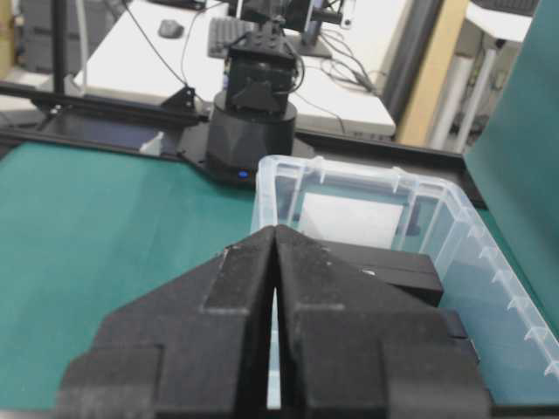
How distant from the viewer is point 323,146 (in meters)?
0.824

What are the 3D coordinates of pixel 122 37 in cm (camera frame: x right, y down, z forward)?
(-30.4, -35.8, 112.2)

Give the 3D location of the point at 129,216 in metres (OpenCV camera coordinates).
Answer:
(-0.145, -0.002, 0.560)

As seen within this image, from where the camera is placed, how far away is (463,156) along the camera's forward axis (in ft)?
2.861

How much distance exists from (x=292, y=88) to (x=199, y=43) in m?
0.636

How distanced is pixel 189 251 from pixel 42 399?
0.207 meters

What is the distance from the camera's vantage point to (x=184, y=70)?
1037 millimetres

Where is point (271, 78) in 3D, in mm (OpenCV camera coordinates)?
(-6, -152, 618)

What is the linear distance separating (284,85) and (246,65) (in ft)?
0.155

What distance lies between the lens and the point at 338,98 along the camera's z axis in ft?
3.617

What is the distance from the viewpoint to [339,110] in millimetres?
1043

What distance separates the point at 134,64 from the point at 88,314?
0.691 m

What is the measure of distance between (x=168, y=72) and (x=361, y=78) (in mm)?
429

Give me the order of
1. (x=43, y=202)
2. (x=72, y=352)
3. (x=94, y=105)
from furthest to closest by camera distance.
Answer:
(x=94, y=105) > (x=43, y=202) > (x=72, y=352)

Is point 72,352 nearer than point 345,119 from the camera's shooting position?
Yes

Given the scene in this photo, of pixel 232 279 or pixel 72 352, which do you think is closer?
pixel 232 279

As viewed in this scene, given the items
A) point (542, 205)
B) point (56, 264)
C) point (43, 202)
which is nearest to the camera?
point (56, 264)

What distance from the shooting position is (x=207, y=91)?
983mm

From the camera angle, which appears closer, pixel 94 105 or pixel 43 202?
pixel 43 202

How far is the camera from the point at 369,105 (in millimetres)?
1118

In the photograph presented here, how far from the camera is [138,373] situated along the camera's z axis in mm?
71

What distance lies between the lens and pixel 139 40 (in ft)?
3.713

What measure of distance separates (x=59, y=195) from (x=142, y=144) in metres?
0.171
